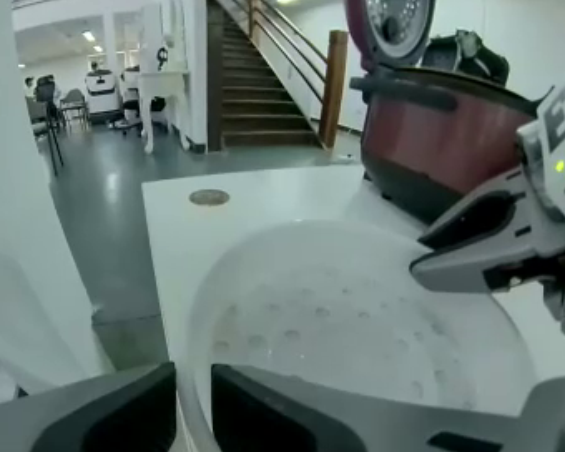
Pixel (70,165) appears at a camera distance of 182.7 cm.
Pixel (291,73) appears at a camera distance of 318.5 cm.
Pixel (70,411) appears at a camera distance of 4.4 cm.
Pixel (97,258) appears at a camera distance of 94.7 cm.
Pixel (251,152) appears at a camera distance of 250.6 cm.
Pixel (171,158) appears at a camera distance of 214.0 cm.
